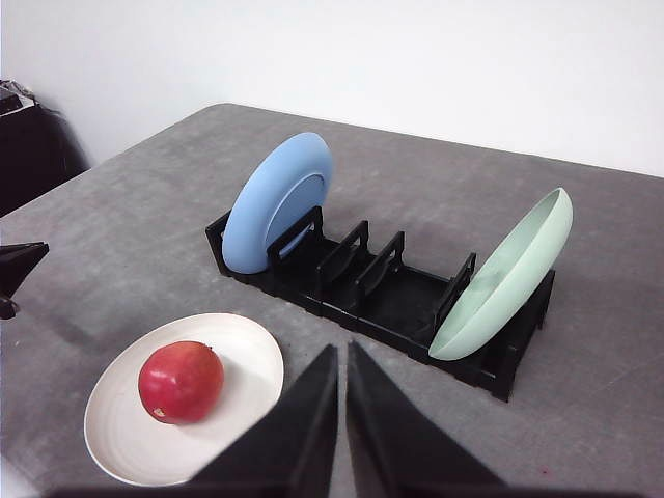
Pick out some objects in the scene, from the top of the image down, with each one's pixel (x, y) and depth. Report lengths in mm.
blue plate: [295, 178]; 534 mm
light green plate: [509, 276]; 366 mm
black dish rack: [380, 297]; 581 mm
red apple: [181, 382]; 435 mm
white plate: [126, 442]; 462 mm

